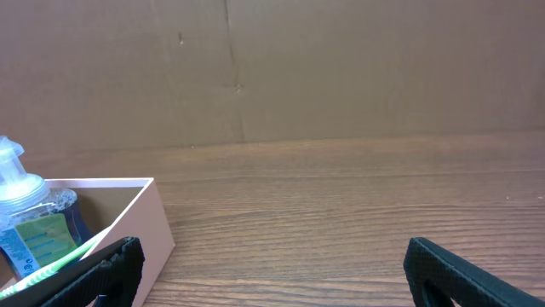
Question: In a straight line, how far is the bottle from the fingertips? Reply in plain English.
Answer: That's about 30.6 cm.

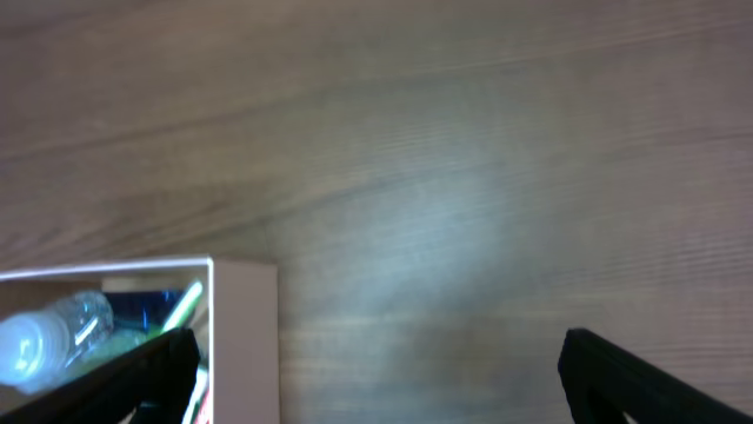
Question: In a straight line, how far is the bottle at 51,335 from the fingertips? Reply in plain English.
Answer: That's about 24.9 cm.

